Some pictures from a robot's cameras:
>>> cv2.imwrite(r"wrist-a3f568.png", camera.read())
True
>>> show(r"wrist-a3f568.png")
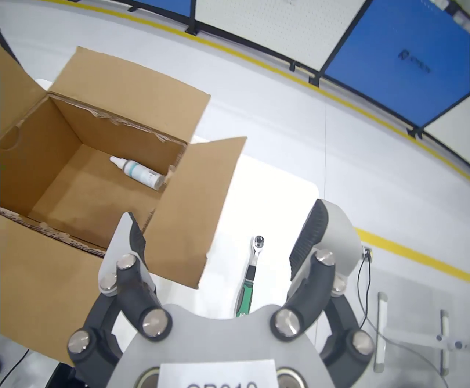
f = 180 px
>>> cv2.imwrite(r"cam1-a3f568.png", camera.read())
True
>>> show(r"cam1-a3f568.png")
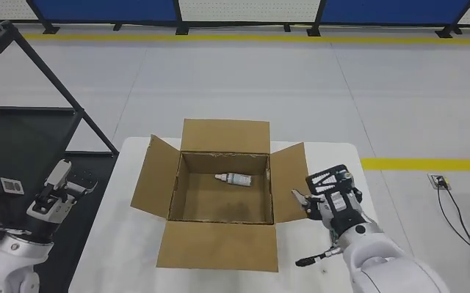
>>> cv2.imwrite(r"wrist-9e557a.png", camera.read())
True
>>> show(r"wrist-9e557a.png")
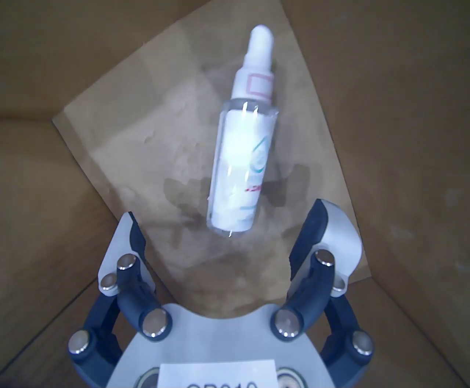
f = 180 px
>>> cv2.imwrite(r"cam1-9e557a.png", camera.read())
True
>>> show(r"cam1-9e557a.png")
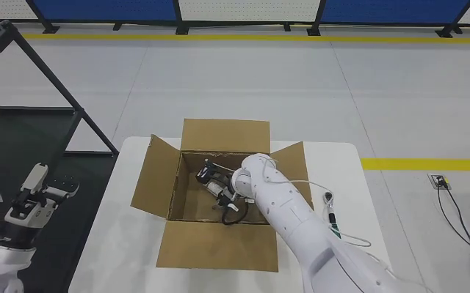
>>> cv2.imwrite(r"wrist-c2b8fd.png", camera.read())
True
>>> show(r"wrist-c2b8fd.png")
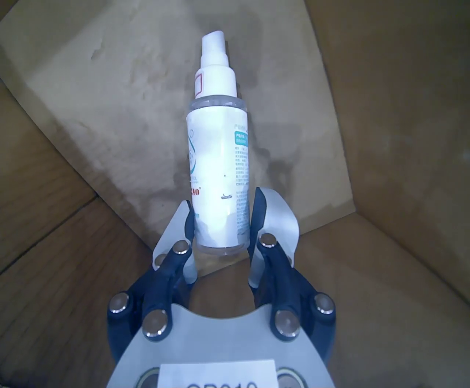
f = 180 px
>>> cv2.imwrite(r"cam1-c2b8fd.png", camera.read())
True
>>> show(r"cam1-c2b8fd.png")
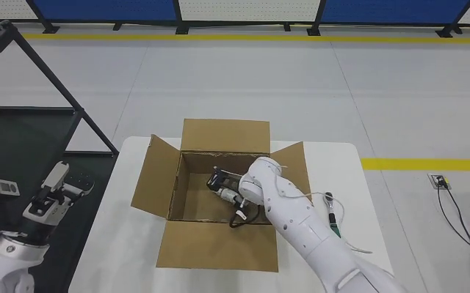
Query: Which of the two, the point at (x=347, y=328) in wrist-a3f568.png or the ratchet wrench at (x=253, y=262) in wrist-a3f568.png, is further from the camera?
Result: ratchet wrench at (x=253, y=262) in wrist-a3f568.png
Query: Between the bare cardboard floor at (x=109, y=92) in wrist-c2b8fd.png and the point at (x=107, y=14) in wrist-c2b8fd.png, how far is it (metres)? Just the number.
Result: 0.05
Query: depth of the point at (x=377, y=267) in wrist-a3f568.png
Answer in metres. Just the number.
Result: 1.21
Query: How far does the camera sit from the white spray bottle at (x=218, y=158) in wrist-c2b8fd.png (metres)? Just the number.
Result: 0.09
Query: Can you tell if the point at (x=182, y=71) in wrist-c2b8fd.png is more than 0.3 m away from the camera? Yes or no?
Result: No.
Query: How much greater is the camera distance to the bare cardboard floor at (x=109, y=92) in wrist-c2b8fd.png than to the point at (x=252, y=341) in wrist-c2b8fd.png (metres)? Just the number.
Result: 0.07
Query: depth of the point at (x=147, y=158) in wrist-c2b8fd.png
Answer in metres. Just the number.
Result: 0.15
